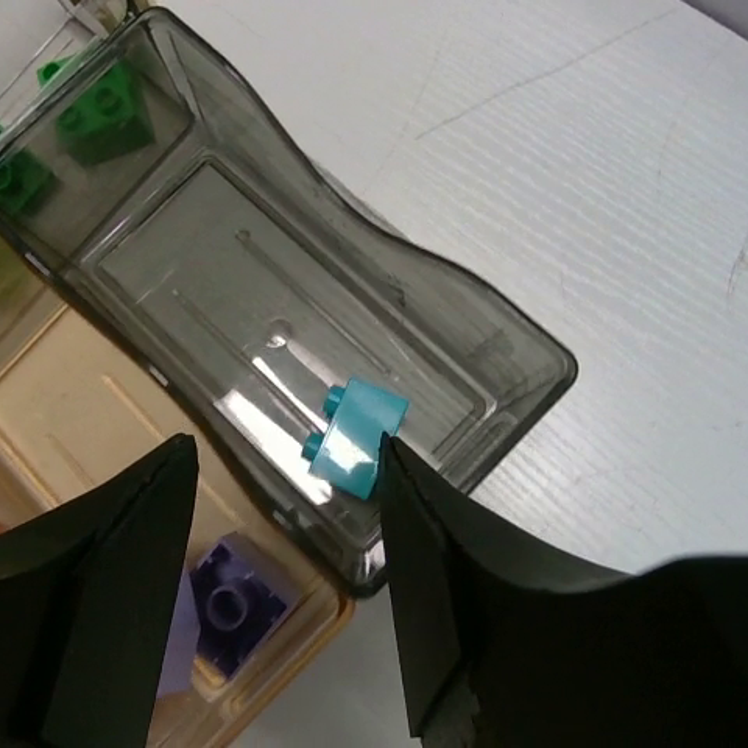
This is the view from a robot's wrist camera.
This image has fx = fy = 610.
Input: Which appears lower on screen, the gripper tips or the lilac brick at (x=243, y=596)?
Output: The lilac brick at (x=243, y=596)
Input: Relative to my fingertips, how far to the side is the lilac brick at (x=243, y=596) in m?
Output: left 0.015
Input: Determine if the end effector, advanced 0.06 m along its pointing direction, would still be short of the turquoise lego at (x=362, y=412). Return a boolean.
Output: False
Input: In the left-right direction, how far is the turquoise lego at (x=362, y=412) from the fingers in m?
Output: right 0.021
